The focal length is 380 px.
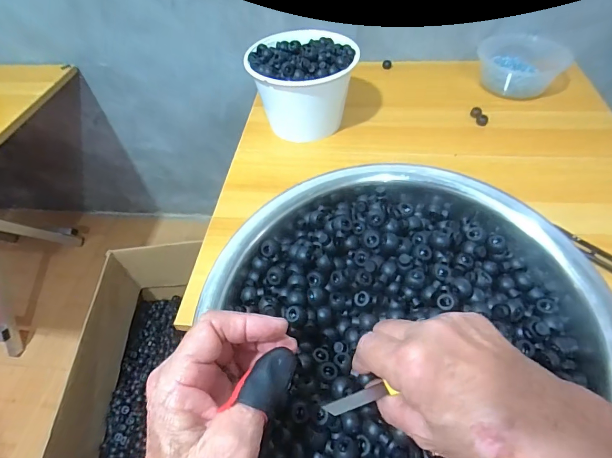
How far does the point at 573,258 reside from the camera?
31.6cm

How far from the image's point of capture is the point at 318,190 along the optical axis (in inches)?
14.88

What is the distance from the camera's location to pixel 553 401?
0.663 ft

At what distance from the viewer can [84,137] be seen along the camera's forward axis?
1005 mm

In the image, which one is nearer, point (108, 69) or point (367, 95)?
point (367, 95)

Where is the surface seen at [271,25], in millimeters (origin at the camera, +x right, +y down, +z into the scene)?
(-67, -396, 732)

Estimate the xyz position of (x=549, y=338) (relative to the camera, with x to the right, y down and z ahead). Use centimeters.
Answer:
(19.6, 8.8, 30.3)

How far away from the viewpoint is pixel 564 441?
0.190m

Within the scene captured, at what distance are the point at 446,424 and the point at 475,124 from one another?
1.741 ft

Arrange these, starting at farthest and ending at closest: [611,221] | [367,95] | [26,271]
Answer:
[26,271] > [367,95] > [611,221]

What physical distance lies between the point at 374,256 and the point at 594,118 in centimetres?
51.5

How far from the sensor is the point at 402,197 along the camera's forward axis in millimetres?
406

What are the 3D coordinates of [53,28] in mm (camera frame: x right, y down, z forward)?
(-526, -419, 783)

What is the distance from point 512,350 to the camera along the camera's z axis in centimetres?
23.6

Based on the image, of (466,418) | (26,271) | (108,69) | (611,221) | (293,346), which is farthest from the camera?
(26,271)

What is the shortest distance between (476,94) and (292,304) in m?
0.555

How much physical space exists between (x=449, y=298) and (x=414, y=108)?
44.0 cm

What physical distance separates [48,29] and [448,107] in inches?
32.50

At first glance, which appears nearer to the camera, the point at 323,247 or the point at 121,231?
the point at 323,247

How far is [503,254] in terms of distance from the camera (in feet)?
1.163

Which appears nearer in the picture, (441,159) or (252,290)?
(252,290)

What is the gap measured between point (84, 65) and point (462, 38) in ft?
2.614

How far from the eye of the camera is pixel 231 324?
0.233 m
